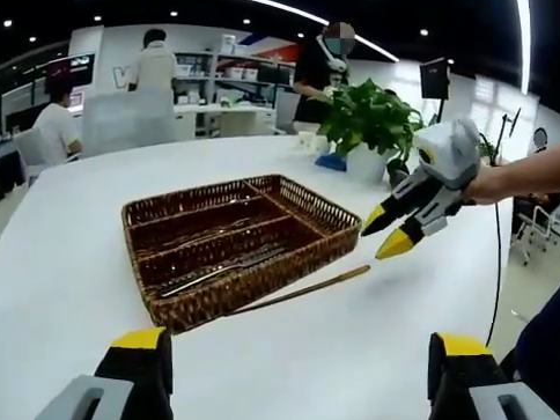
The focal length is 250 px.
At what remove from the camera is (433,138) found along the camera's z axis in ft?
0.744

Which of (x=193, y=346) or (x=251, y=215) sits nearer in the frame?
(x=193, y=346)

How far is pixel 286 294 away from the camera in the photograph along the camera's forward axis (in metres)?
0.308

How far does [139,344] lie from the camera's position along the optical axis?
0.078m

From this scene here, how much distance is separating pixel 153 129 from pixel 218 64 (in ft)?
10.295

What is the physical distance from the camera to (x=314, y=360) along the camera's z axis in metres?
0.222

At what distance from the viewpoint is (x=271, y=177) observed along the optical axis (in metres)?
0.556

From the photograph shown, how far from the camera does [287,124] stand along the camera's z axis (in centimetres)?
196.6

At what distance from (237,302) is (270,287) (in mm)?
48

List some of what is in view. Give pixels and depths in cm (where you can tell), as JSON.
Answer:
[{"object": "white round table", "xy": [59, 263]}, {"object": "thin wooden stick", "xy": [309, 289], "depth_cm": 31.8}, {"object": "potted plant", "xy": [367, 123], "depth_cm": 62.5}, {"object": "wicker tray", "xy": [310, 243]}]

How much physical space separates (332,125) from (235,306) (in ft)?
1.949

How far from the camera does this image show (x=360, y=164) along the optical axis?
2.408ft

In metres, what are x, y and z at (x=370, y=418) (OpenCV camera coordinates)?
(0.080, 0.198, 0.156)

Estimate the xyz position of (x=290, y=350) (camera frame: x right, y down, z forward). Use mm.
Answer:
(9, 150, 233)

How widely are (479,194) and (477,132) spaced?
0.087 m

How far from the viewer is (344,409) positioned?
16.9 cm

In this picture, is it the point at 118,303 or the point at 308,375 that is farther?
the point at 118,303

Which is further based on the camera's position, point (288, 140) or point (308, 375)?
point (288, 140)
